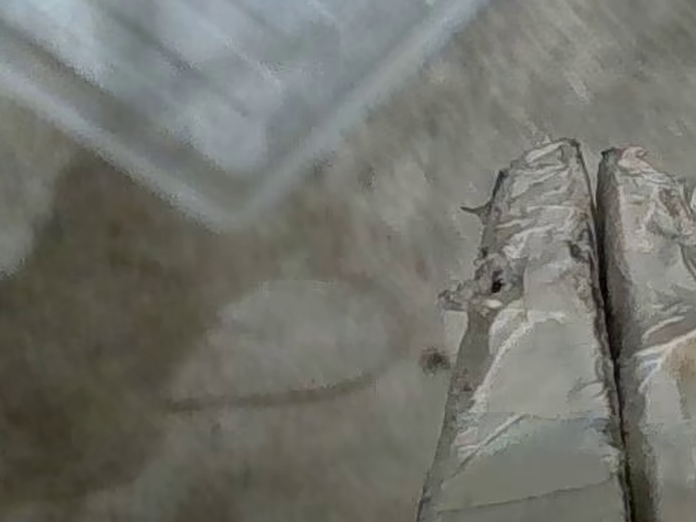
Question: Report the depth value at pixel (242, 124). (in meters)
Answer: Roughly 0.370 meters

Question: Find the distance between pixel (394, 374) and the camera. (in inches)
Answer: Roughly 17.7 inches

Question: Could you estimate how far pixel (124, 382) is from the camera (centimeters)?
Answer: Roughly 44.3 centimeters

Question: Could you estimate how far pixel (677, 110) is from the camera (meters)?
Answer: Roughly 0.371 meters

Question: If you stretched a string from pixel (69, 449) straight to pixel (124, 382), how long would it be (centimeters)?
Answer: Roughly 5.1 centimeters

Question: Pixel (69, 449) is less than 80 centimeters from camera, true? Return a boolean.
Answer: True

